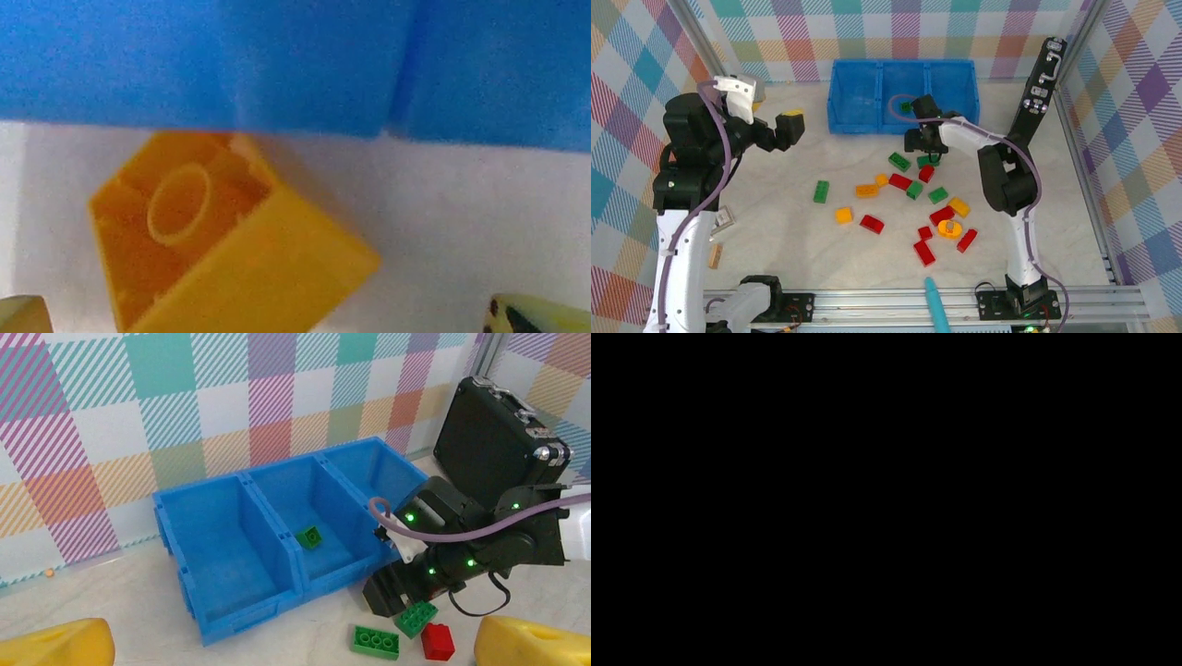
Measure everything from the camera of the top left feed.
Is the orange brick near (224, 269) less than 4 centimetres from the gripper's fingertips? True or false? true
